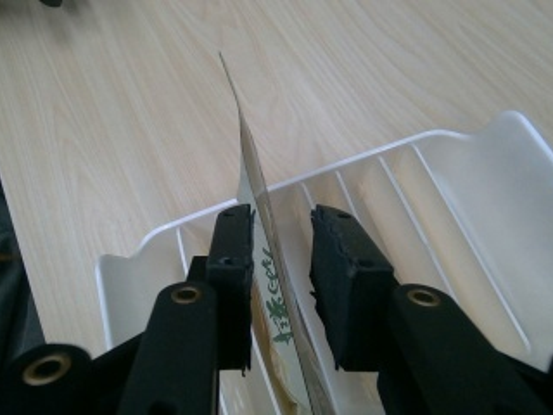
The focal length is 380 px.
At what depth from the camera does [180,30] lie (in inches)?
14.08

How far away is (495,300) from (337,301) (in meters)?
0.22

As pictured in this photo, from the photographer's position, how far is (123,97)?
0.34 m

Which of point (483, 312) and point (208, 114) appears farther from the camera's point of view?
point (208, 114)

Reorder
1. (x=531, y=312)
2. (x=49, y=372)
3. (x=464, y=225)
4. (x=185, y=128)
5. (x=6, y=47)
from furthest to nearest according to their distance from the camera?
(x=6, y=47) → (x=185, y=128) → (x=464, y=225) → (x=531, y=312) → (x=49, y=372)

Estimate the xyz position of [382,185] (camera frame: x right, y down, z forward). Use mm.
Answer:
(77, -16, 283)

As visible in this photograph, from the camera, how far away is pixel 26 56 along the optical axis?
14.37 inches

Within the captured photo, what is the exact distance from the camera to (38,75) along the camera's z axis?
14.00 inches

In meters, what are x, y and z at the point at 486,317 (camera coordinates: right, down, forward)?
(0.136, 0.071, 0.255)

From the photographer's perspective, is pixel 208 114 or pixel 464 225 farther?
pixel 208 114

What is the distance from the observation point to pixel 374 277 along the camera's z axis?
0.07 meters

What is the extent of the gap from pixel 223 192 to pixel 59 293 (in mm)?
153

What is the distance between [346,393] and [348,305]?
199mm

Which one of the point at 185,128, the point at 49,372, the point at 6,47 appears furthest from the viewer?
the point at 6,47

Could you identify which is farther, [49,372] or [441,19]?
[441,19]

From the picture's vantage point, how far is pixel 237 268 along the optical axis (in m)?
0.08

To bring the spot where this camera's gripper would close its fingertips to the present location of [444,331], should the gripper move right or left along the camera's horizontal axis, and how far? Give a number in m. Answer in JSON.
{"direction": "right", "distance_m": 0.028}

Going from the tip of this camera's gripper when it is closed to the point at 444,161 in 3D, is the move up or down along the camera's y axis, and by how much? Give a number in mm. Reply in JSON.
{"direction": "up", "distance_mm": 39}

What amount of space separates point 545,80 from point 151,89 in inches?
12.94

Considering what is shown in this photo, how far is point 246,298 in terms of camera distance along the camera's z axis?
0.253 feet

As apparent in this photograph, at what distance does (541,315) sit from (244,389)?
0.19 metres

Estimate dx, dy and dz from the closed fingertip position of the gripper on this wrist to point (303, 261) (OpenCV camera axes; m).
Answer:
(0.020, 0.031, 0.164)

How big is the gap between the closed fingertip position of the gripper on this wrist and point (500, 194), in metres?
0.18

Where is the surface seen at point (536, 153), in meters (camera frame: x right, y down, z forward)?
(0.130, -0.027, 0.200)

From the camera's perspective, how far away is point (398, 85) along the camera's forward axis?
1.055ft

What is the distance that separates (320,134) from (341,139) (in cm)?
1.7

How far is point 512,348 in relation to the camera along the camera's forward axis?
24.9 cm
